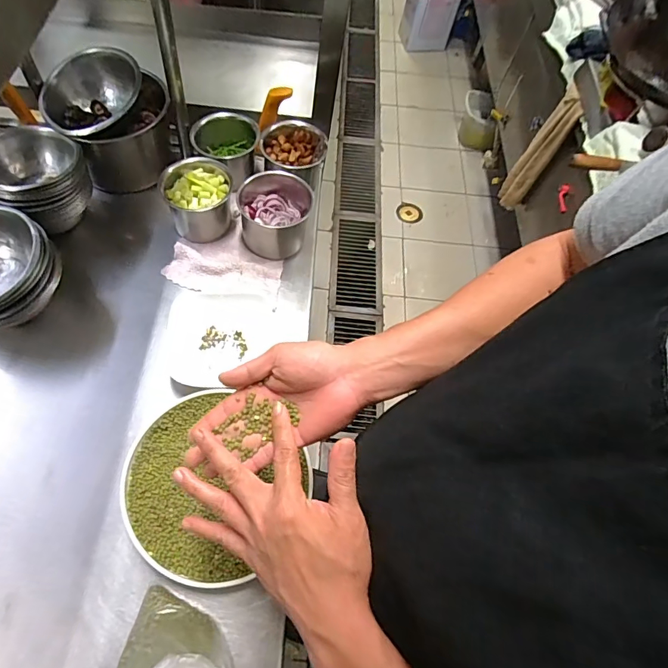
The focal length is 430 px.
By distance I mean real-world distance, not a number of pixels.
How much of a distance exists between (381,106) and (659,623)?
100.84 inches

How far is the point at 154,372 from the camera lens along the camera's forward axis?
1.980 ft

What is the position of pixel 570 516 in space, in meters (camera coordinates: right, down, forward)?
(0.104, 0.082, 0.207)

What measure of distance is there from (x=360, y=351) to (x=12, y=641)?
497 mm

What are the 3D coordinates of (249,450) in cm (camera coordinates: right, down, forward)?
(-7.9, 10.7, 38.6)

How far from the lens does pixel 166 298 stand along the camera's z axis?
65.8 cm

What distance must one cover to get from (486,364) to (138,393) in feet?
1.576

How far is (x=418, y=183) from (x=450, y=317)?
1854 mm

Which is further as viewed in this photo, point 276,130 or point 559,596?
point 276,130

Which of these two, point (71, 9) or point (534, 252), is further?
point (71, 9)

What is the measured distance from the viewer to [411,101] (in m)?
2.398

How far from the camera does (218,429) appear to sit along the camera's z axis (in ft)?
1.276

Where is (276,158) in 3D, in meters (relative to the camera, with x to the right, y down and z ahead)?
(-0.108, -0.314, 0.770)

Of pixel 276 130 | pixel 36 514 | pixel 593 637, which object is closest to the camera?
pixel 593 637

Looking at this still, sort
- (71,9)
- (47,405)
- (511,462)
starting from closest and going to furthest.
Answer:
1. (511,462)
2. (47,405)
3. (71,9)

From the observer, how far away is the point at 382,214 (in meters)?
1.997

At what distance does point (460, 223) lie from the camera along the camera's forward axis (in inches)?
78.89

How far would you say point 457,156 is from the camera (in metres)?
2.241

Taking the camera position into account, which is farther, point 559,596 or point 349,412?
point 349,412

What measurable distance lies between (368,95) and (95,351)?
229.1cm

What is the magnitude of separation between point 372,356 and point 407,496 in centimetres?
13.0

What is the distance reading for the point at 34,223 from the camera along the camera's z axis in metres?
0.560

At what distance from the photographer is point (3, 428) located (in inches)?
20.63
